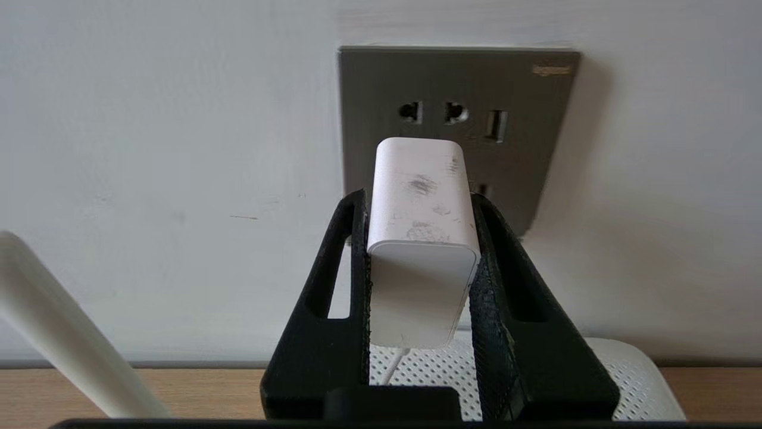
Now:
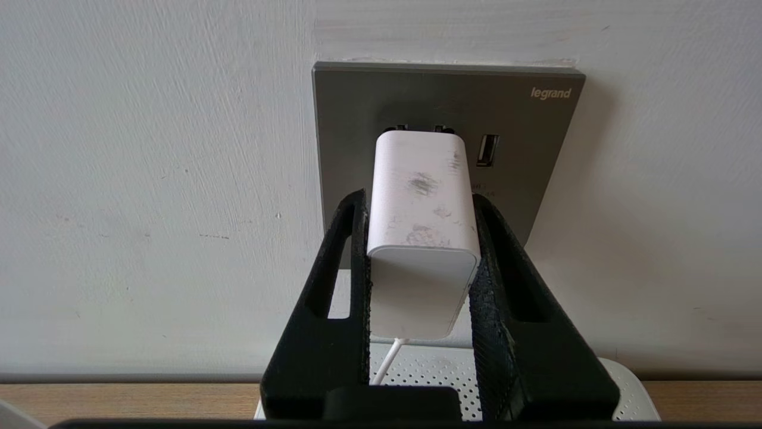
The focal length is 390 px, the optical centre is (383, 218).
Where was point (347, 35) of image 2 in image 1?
[368, 21]
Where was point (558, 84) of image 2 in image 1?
[556, 60]
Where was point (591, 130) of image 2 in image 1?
[591, 107]
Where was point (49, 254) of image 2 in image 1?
[91, 235]
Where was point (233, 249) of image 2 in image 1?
[260, 229]
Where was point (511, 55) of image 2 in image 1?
[514, 36]
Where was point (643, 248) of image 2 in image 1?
[647, 225]
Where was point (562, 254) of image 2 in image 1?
[569, 232]
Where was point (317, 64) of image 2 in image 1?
[341, 48]
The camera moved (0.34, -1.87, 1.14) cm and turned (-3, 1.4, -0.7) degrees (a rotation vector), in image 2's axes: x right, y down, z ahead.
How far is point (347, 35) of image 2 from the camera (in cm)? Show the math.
Match in image 1: (368, 21)
Lens distortion: small
Corrected for the turn = (368, 21) rotated by (3, -1.4, 0.7) degrees = (360, -6)
Disparity in y = -6 - 35 = -41 px
Pixels from centre = -6 - 218 = -224 px
Depth = (focal length * move down - pixels from centre * move ahead) / disparity = (390 * (-1.87) - (-224) * 1.14) / (-41) = (-729.3 - (-255.36)) / (-41) = -473.94 / (-41) = 11.6 cm
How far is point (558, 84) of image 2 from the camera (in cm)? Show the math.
Match in image 1: (556, 60)
Lens distortion: small
Corrected for the turn = (556, 60) rotated by (3, -1.4, 0.7) degrees = (551, 40)
Disparity in y = 40 - 84 = -44 px
Pixels from centre = 40 - 218 = -178 px
Depth = (focal length * move down - pixels from centre * move ahead) / disparity = (390 * (-1.87) - (-178) * 1.14) / (-44) = (-729.3 - (-202.92)) / (-44) = -526.38 / (-44) = 12.0 cm
